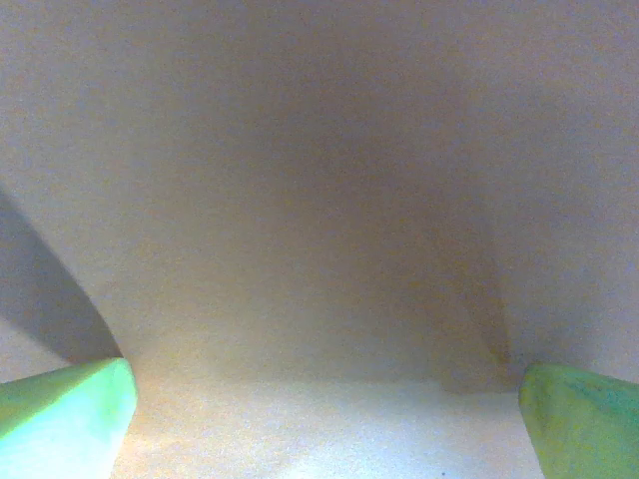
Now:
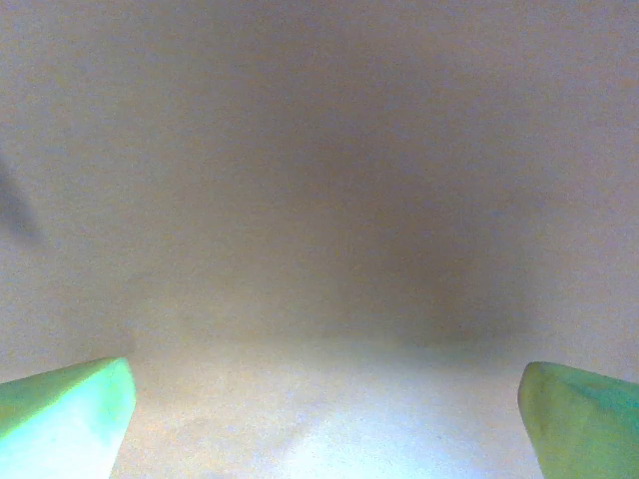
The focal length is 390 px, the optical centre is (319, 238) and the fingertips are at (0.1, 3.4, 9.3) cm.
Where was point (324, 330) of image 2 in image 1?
[319, 355]
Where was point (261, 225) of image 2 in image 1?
[253, 233]
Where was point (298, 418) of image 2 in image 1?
[285, 447]
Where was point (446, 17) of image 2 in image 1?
out of view
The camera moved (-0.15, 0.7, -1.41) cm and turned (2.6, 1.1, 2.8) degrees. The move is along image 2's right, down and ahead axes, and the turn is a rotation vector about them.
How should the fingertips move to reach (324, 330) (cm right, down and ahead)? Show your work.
Match in image 1: (319, 355)
Lens distortion: small
With the camera's turn undone = (319, 355) rotated by (-2.6, -1.1, -2.8) degrees = (318, 375)
Parallax in y = 375 - 330 = 45 px
Pixels from centre = 375 - 238 = 137 px
Depth = (focal length × move down - pixels from centre × move ahead) / parallax = (390 × 0.7 - 137 × (-1.41)) / 45 = (273 - (-193.17)) / 45 = 466.17 / 45 = 10.4 cm
Right of the camera = (x - centre x) × depth / focal length = (324 - 319) × 10.4 / 390 = 0.1 cm
Down from the camera = (y - centre y) × depth / focal length = (330 - 238) × 10.4 / 390 = 2.5 cm
Offset = (right, down, depth) - fingertips = (0.1, 2.5, 10.4) - (0.1, 3.4, 9.3) = (0.0, -0.9, 1.1) cm
Would the fingertips close on that exact spot? maybe
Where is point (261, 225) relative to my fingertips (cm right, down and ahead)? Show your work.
Match in image 1: (253, 233)
Lens distortion: small
With the camera's turn undone = (253, 233) rotated by (-2.6, -1.1, -2.8) degrees = (245, 254)
Parallax in y = 254 - 225 = 29 px
Pixels from centre = 254 - 238 = 16 px
Depth = (focal length × move down - pixels from centre × move ahead) / parallax = (390 × 0.7 - 16 × (-1.41)) / 29 = (273 - (-22.56)) / 29 = 295.56 / 29 = 10.2 cm
Right of the camera = (x - centre x) × depth / focal length = (261 - 319) × 10.2 / 390 = -1.5 cm
Down from the camera = (y - centre y) × depth / focal length = (225 - 238) × 10.2 / 390 = -0.3 cm
Offset = (right, down, depth) - fingertips = (-1.5, -0.3, 10.2) - (0.1, 3.4, 9.3) = (-1.6, -3.7, 0.9) cm
Would the fingertips close on that exact spot? no
